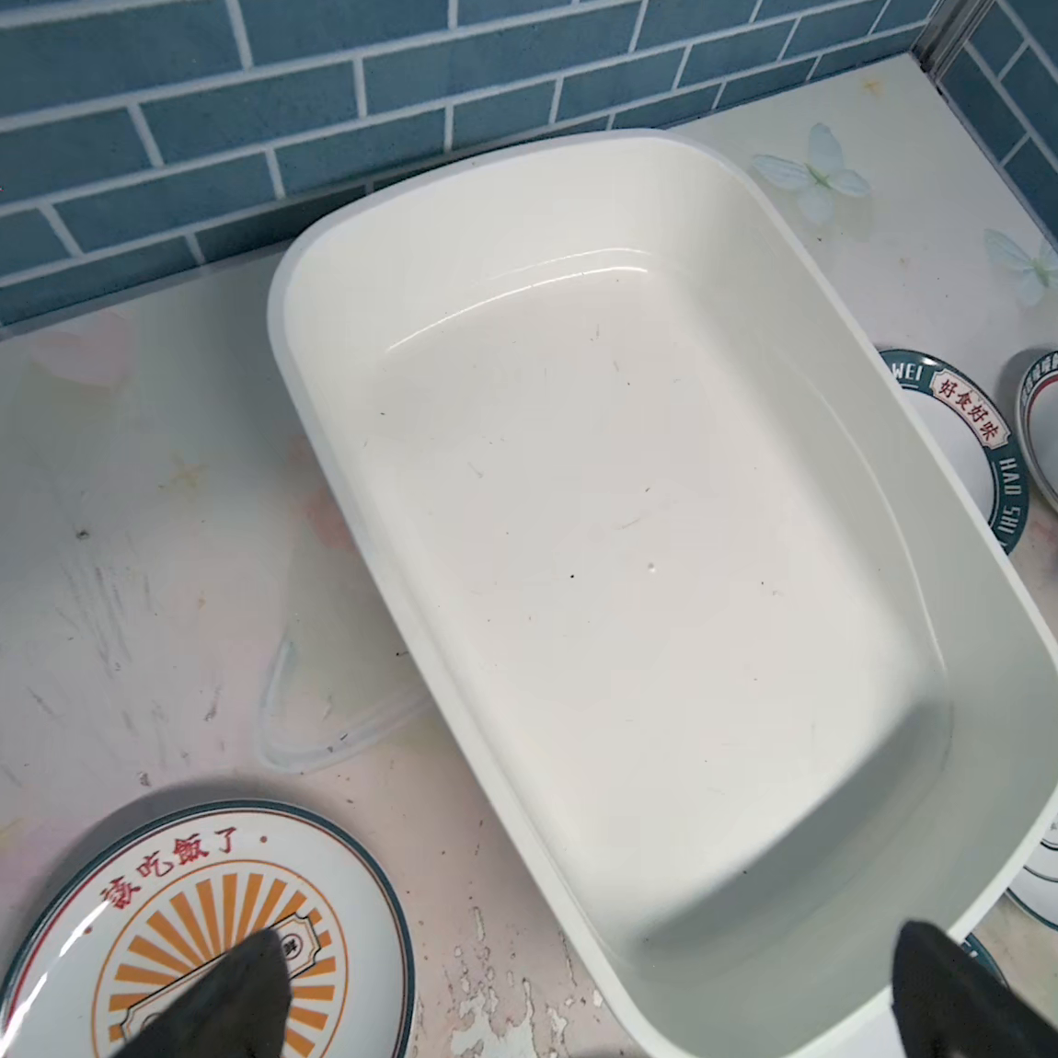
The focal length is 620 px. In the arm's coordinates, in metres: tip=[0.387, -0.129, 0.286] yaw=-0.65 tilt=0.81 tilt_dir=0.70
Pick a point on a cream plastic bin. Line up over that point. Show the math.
Cream plastic bin: pixel (730, 642)
Going straight down, the gripper lands at: (468, 854)
Offset right in the picture ≈ 0.163 m
Offset up in the picture ≈ 0.119 m
Picture right, in the arm's axes = (cos(yaw), sin(yaw)) = (cos(-0.65), sin(-0.65)) = (0.796, -0.605)
Picture up, in the arm's axes = (-sin(yaw), cos(yaw)) = (0.605, 0.796)
Move = offset right × picture right + offset up × picture up = 0.163 × (0.796, -0.605) + 0.119 × (0.605, 0.796) = (0.202, -0.004) m
New position = tip + move = (0.387, -0.129) + (0.202, -0.004) = (0.589, -0.133) m
Length of the move = √(0.202² + (-0.004)²) = 0.202 m
Lined up to begin with (within 0.02 m)? 0.202 ≥ 0.02, so no
